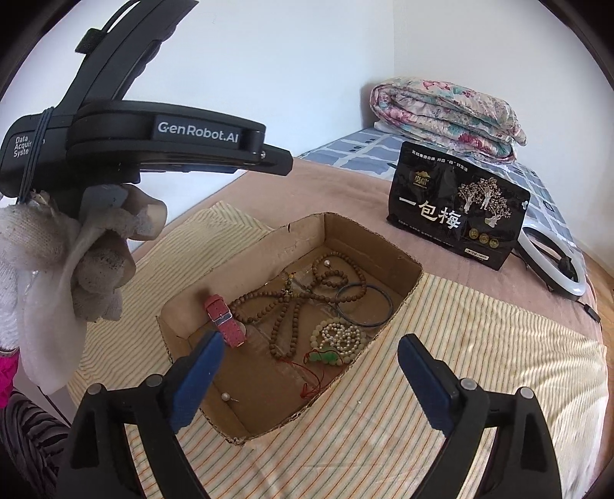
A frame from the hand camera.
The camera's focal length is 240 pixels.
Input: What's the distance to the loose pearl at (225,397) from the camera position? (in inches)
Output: 7.9 inches
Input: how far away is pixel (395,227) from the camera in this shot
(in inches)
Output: 15.7 inches
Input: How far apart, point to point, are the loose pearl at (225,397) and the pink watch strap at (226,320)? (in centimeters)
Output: 8.1 centimeters
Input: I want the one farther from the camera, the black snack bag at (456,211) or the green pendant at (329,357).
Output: the black snack bag
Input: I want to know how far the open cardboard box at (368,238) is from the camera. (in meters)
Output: 0.293 meters
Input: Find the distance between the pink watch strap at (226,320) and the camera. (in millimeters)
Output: 211 millimeters
